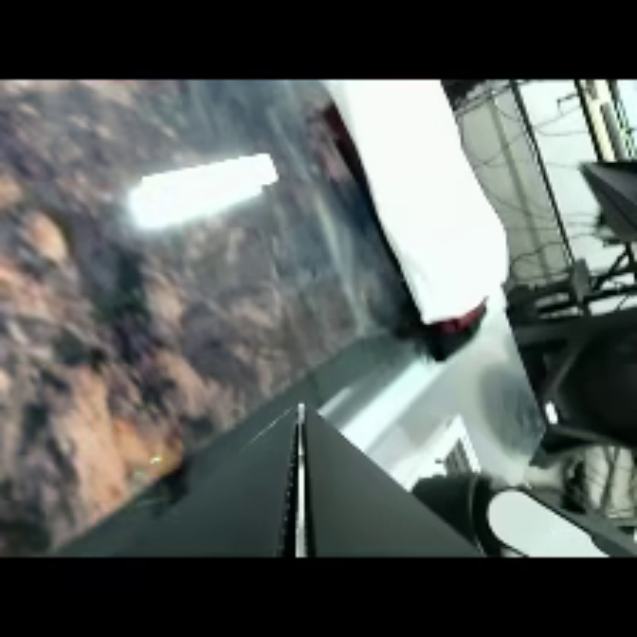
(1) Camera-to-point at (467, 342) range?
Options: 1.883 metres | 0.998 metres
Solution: 0.998 metres
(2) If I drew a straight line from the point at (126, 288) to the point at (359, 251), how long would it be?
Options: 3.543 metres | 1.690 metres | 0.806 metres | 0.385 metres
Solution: 0.385 metres
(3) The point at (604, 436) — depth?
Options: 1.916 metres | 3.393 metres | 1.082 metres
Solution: 1.916 metres
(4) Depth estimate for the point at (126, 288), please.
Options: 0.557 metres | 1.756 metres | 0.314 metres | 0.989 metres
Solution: 0.557 metres
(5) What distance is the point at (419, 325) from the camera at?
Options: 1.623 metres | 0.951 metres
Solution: 0.951 metres
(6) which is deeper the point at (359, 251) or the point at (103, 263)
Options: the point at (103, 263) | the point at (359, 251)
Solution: the point at (359, 251)
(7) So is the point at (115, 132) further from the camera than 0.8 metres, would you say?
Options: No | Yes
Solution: No
